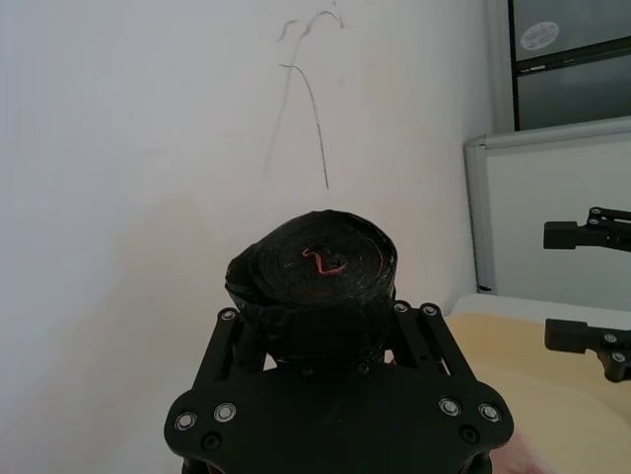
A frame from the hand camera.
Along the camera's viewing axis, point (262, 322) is 125 mm out.
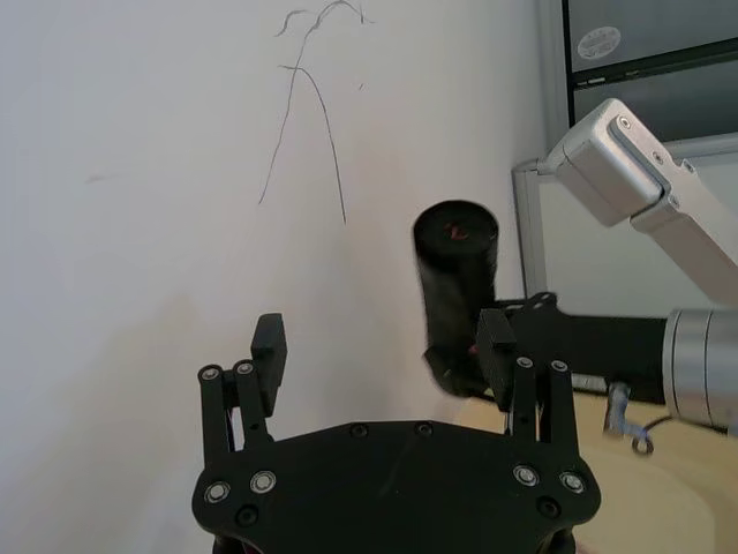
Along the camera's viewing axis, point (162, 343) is 201 mm out.
